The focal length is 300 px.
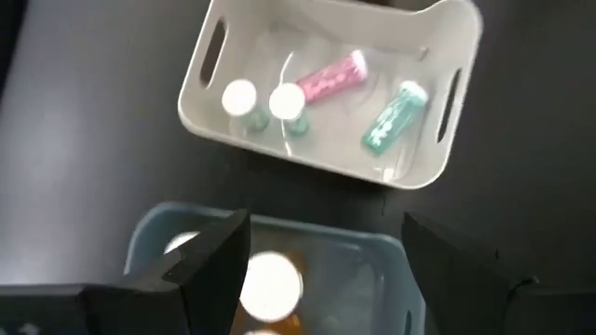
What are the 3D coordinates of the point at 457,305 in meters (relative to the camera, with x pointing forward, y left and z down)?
(0.075, -0.040, 0.034)

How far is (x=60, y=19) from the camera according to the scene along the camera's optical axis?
1.137 ft

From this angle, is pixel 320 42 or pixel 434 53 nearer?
pixel 434 53

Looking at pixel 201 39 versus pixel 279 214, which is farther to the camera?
pixel 279 214

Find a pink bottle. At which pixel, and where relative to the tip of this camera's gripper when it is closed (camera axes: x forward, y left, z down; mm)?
(332, 76), offset (162, -19, -103)

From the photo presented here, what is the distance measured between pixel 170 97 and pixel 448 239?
30.8 centimetres

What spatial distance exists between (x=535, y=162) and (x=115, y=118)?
409 mm

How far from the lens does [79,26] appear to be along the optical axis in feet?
1.12

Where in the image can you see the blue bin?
[391, 270]

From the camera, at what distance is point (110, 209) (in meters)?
0.31

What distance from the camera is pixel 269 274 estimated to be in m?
0.21

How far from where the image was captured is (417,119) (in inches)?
10.50

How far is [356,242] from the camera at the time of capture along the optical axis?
0.850ft

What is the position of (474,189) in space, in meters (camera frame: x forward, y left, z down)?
(0.263, -0.153, 0.017)

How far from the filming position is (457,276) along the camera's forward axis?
0.245ft

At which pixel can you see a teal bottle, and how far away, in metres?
(391, 116), 0.262 metres

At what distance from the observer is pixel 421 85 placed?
273 millimetres

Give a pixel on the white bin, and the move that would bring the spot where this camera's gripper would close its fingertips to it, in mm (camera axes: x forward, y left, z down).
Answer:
(438, 37), offset (129, -100, -125)

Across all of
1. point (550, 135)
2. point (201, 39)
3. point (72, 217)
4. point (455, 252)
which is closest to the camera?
point (455, 252)

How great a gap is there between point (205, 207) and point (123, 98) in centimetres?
15.3

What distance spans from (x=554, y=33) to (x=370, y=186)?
21.5 cm
